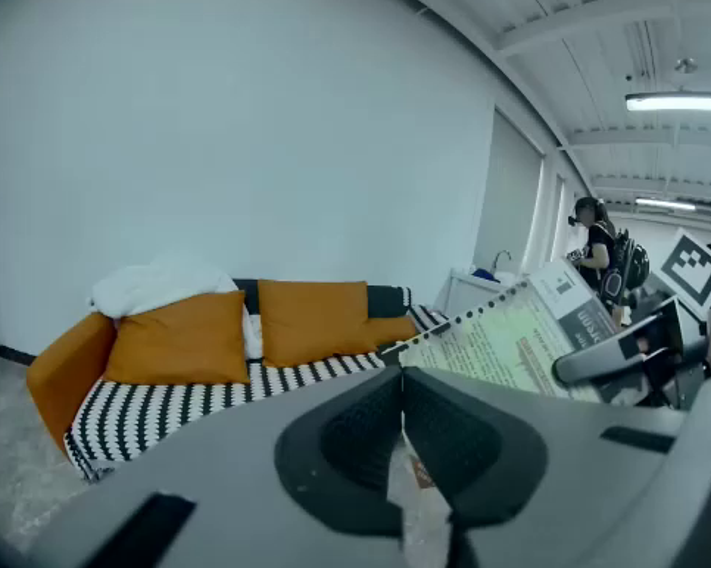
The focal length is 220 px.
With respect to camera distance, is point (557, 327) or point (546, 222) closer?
point (557, 327)

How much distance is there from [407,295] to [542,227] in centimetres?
245.2

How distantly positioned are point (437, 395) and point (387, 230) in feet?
4.122

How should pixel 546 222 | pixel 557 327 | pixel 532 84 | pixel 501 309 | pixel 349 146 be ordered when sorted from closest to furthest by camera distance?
1. pixel 557 327
2. pixel 501 309
3. pixel 349 146
4. pixel 532 84
5. pixel 546 222

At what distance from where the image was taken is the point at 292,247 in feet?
3.579

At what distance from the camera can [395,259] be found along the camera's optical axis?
1.355m

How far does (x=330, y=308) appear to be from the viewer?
1.057 meters

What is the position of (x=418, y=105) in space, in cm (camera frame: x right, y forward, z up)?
(36.1, 109.3, 112.0)

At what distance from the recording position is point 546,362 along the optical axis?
159mm

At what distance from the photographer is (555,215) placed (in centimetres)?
241.6

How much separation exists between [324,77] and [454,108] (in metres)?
0.948

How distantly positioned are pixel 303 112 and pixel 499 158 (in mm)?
1771

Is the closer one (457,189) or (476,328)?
(476,328)

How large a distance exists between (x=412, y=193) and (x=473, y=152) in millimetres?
706

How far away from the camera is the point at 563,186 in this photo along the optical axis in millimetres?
2311

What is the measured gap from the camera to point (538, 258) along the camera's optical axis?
2.370 meters

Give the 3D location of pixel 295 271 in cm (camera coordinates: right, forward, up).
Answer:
(-30.7, 113.3, 6.1)

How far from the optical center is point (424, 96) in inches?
42.79

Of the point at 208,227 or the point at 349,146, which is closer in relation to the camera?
the point at 208,227

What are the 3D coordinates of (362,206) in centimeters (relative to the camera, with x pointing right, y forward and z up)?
(3.3, 117.0, 42.2)

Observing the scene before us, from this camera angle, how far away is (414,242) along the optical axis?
1.376 meters

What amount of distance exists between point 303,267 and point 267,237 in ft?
0.764

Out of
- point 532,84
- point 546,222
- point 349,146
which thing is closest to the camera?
point 349,146
